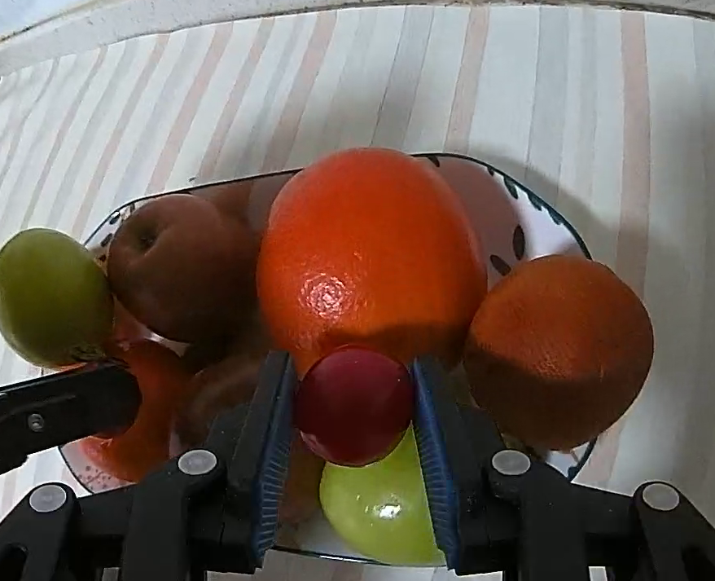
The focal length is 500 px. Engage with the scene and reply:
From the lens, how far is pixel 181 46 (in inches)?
12.69

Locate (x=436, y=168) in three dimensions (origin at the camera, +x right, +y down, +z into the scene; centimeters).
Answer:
(3.2, -4.9, 19.8)

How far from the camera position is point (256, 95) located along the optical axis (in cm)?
27.9

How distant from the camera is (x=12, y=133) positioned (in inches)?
15.25

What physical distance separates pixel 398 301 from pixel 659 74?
18.2cm

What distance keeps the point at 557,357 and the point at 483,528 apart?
0.186 feet

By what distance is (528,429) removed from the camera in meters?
0.12

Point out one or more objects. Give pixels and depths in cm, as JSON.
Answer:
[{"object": "smooth red fruit", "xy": [351, 405], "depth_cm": 11.2}, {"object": "green apple", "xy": [378, 508], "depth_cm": 13.5}]

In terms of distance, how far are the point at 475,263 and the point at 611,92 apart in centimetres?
13.2

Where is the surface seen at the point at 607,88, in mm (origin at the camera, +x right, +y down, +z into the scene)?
(120, -94, 206)

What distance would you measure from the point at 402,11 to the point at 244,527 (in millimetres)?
275

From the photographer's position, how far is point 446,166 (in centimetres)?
19.6

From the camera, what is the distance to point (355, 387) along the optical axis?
0.11 metres

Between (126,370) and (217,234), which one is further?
(217,234)

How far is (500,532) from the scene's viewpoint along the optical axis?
0.07m

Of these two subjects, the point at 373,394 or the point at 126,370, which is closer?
the point at 373,394

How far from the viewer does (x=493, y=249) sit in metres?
0.20

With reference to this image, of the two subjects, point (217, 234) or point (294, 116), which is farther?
point (294, 116)
